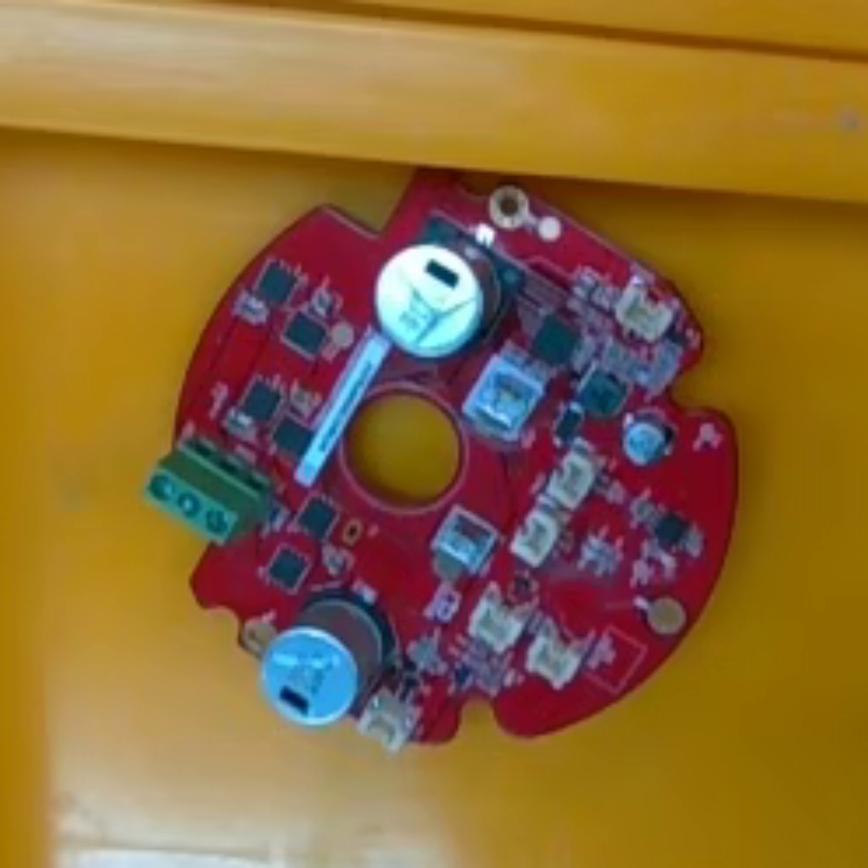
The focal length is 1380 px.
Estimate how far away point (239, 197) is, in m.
0.214
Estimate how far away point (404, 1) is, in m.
0.146
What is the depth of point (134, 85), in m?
0.148
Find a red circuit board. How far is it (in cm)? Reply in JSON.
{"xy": [292, 337], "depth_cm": 21.6}
